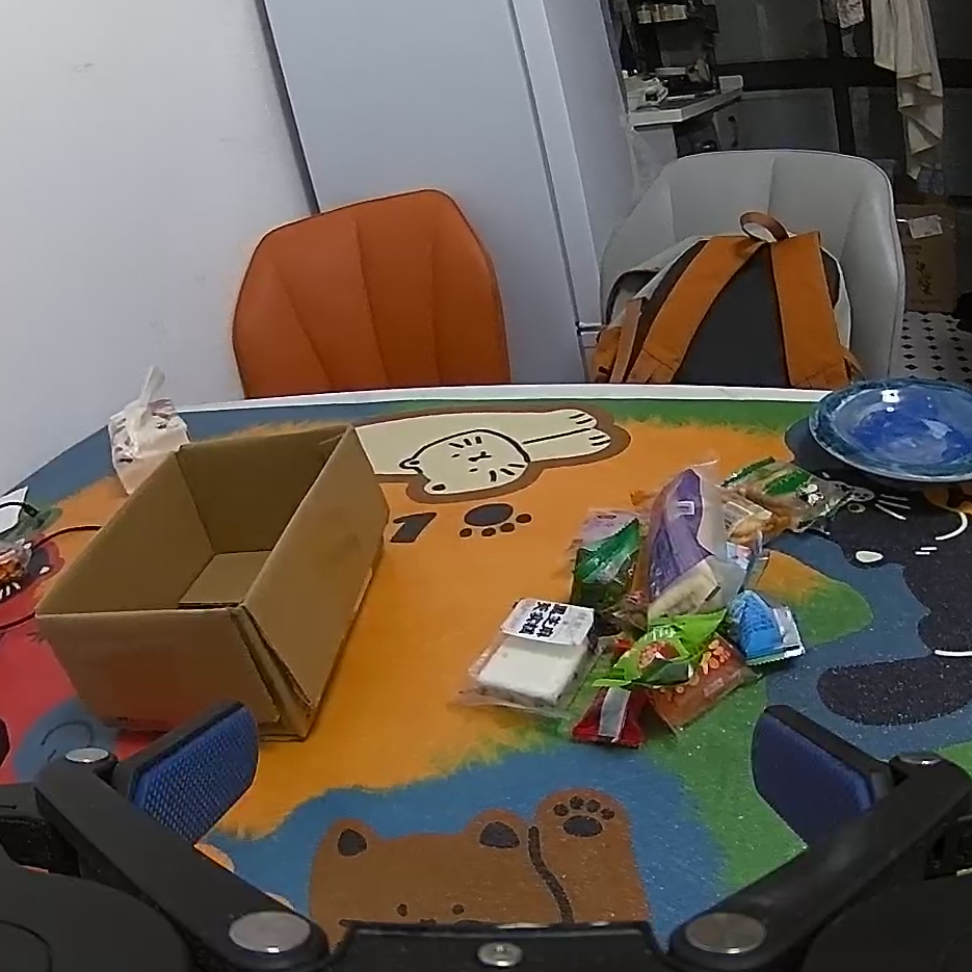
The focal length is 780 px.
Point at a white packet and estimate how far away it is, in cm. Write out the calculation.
Position in the image: (534, 654)
Opposite edges: (496, 637), (584, 667)
Apparent size = sqrt((584 - 496)^2 + (667 - 637)^2) = 93 px
Real size: about 5.1 cm
Depth = focal length * real size / apparent size = 780 * 5.1 / 93 = 42.8 cm
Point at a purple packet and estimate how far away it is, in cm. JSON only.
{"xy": [675, 529], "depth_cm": 40.9}
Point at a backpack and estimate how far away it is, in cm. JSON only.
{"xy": [737, 321], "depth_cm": 89.2}
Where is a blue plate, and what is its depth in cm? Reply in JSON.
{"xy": [914, 430], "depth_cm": 52.6}
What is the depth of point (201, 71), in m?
1.10
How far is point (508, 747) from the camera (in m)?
0.38
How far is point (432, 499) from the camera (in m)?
0.61
